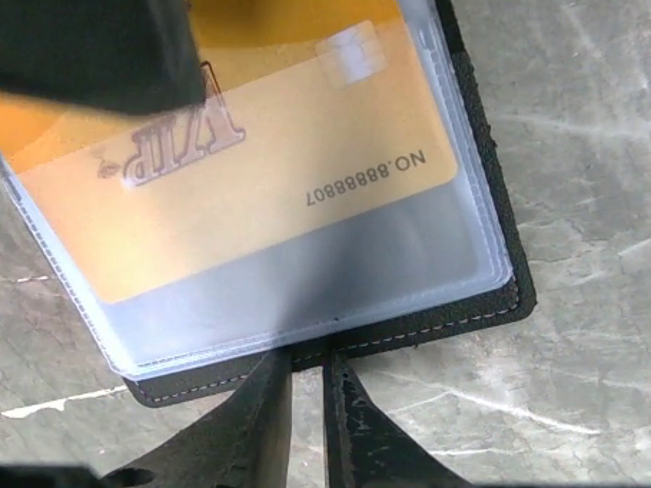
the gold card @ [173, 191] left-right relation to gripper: Left
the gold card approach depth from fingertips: 14 mm
